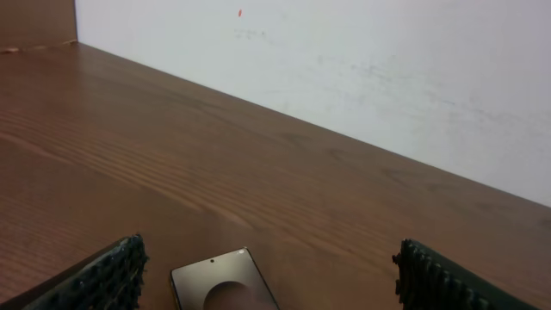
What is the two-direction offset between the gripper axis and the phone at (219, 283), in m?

0.050m to the left / 0.134m down

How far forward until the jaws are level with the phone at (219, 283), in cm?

9.7cm

